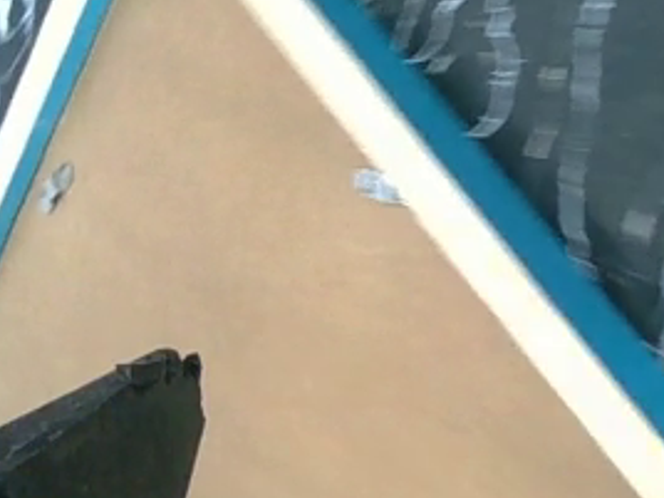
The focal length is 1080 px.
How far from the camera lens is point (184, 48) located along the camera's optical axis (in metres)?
0.35

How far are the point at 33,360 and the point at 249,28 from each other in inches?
7.00

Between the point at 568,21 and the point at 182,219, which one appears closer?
the point at 568,21

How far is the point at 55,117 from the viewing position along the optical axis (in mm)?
404

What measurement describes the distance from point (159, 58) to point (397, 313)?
0.399ft

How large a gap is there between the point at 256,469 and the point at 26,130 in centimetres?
15.5

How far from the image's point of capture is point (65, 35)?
1.267 feet

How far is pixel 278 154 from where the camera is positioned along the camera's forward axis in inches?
13.00

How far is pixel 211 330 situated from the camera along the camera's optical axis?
0.36m

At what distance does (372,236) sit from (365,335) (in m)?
0.03

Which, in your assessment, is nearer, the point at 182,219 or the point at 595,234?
the point at 595,234

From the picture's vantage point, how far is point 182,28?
352 mm

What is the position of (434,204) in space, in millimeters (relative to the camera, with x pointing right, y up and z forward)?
(27, 11, 273)

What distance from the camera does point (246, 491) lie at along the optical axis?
35.5 centimetres

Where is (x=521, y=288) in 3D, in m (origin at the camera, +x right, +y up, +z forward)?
(0.046, -0.010, 0.256)

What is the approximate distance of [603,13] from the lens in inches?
9.72

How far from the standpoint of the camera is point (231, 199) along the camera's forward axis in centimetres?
34.7

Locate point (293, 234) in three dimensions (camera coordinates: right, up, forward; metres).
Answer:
(-0.010, 0.004, 0.330)

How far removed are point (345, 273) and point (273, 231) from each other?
0.03 metres

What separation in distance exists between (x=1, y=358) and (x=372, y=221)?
21.4cm
